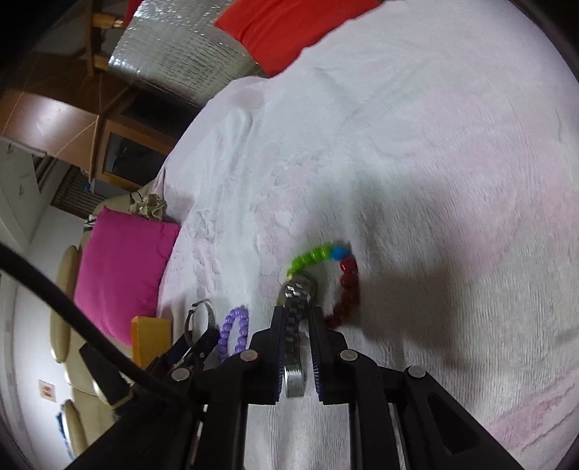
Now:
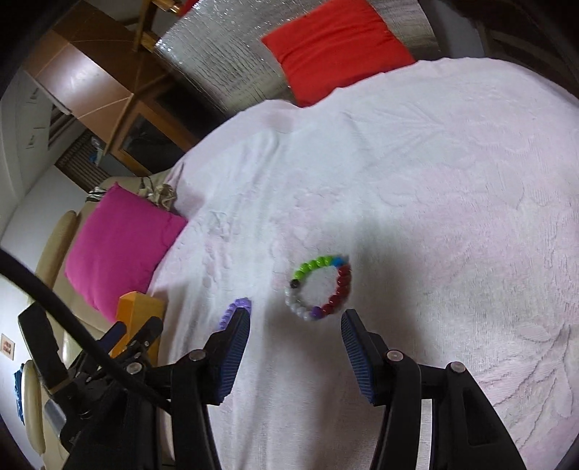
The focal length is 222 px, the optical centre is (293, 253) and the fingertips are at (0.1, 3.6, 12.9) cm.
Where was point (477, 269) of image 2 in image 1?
[535, 236]
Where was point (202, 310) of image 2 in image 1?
[202, 326]
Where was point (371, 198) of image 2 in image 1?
[364, 153]
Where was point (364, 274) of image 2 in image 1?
[375, 266]
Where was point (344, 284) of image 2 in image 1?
[351, 284]
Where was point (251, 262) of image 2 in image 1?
[239, 263]
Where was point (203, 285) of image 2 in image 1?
[198, 297]
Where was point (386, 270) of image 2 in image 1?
[405, 255]
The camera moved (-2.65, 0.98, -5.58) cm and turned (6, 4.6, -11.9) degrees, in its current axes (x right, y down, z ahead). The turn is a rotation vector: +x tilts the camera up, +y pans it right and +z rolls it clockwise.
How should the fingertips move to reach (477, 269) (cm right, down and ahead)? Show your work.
In image 1: (535, 236)
Lens distortion: too large to triangulate
Depth by eye ≈ 11.9 cm
Right of the camera ≈ 13.3 cm
Down from the camera ≈ 1.1 cm
From the fingertips = (right, down, depth) - fingertips = (13.3, 1.1, 11.9) - (0.1, 3.6, 12.9) = (13.2, -2.5, -1.0) cm
Between the fingers? no
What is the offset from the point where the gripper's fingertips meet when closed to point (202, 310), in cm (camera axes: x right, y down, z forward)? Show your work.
In image 1: (202, 326)
Lens distortion: too large to triangulate
Depth by eye ≈ 29.1 cm
Right of the camera ≈ -12.9 cm
Down from the camera ≈ 8.1 cm
From the fingertips = (right, down, depth) - fingertips = (-12.9, 8.1, 29.1) - (0.1, 3.6, 12.9) = (-13.0, 4.5, 16.2) cm
Between the fingers? no
